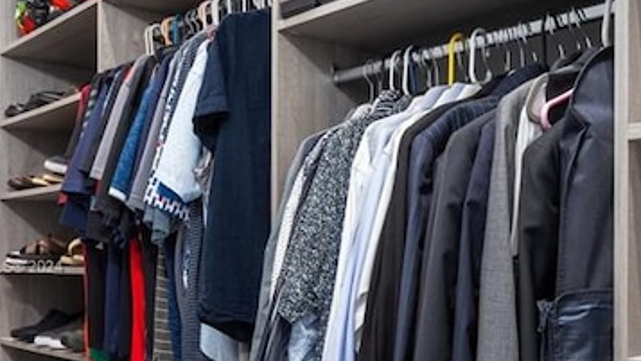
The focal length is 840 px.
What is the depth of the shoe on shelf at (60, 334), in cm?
260.9
